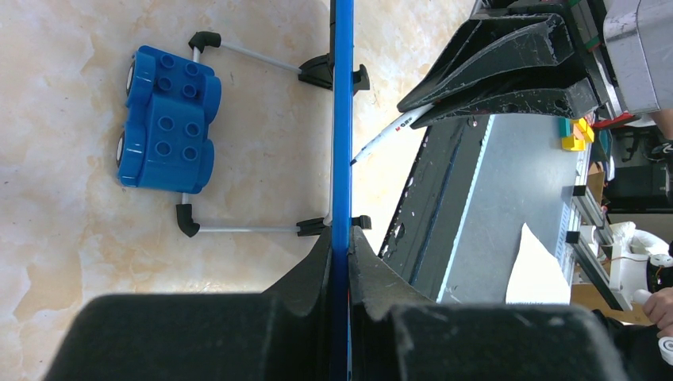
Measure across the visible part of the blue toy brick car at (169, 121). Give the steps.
True size ≈ 9.1 cm
Opposite edges: (161, 189), (177, 56)
Size in the image = √((177 − 161)² + (189 − 56)²) = 134 px
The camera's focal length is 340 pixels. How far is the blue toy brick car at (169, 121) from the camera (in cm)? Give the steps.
Distance = focal length × true size / size in the image = 340 × 9.1 / 134 = 23.1 cm
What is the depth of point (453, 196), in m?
0.484
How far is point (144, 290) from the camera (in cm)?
23.5
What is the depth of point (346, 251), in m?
0.113
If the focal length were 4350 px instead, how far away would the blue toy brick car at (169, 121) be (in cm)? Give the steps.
Distance = focal length × true size / size in the image = 4350 × 9.1 / 134 = 295.4 cm
